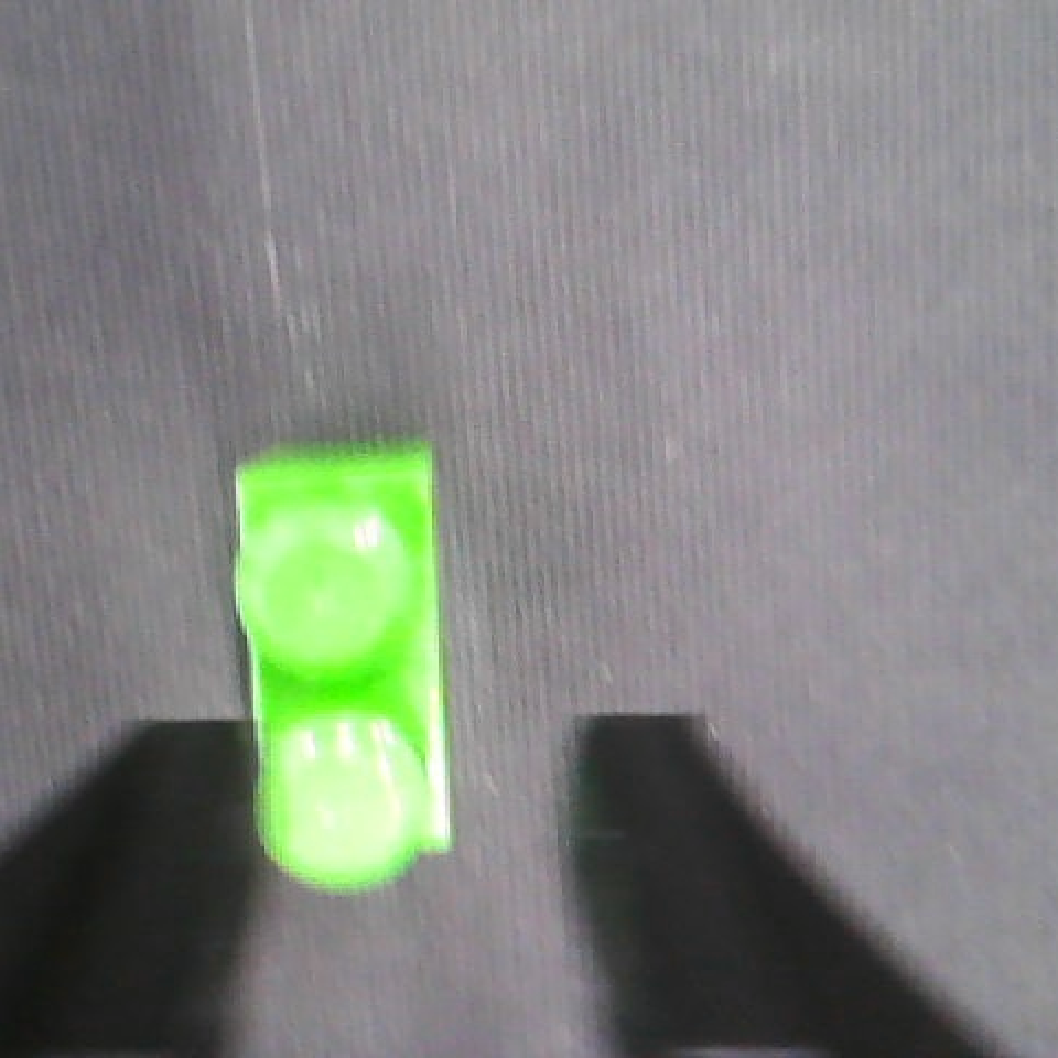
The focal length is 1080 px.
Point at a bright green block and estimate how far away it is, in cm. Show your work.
Location: (336, 574)
Opposite edges: (252, 674), (439, 665)
Size in the image = √((439 − 252)² + (674 − 665)²) = 187 px
True size ≈ 3.0 cm
Depth = focal length × true size ÷ size in the image = 1080 × 3.0 ÷ 187 = 17.3 cm
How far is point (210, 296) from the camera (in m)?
0.202
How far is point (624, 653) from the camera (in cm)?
20.8
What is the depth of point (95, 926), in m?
0.074
